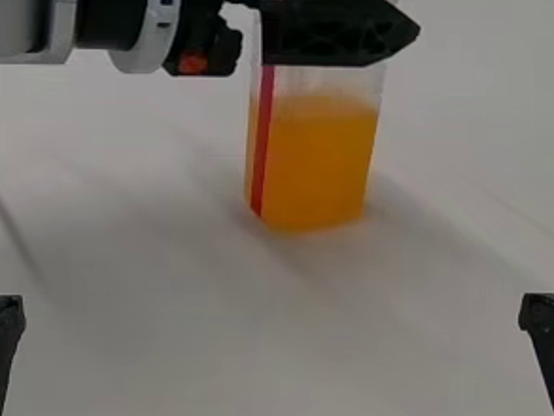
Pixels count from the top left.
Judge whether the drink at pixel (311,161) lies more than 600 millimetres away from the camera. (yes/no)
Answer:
no
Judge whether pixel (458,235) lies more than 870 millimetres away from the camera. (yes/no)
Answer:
no
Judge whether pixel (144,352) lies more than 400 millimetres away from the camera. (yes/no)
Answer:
no
